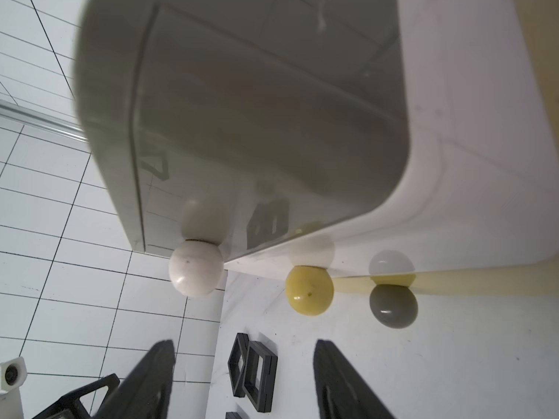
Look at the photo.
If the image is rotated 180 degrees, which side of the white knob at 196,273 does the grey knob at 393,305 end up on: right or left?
left
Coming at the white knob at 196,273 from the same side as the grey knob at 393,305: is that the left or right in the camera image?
right
